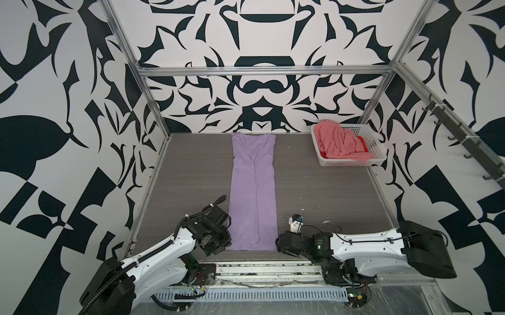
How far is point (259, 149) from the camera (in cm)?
113.8
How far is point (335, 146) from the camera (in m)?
1.077
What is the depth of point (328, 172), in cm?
104.5
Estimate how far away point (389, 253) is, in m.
0.462
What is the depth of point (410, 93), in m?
0.858
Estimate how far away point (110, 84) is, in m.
0.793
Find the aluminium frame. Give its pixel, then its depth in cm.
(388, 69), 94.6 cm
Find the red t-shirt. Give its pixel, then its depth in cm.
(365, 147), 109.3 cm
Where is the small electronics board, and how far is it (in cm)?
(355, 295), 71.9 cm
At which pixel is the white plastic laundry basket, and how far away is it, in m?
(374, 146), 1.077 m
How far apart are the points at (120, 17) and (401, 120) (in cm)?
127.5
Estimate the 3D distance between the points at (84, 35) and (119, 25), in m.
0.173
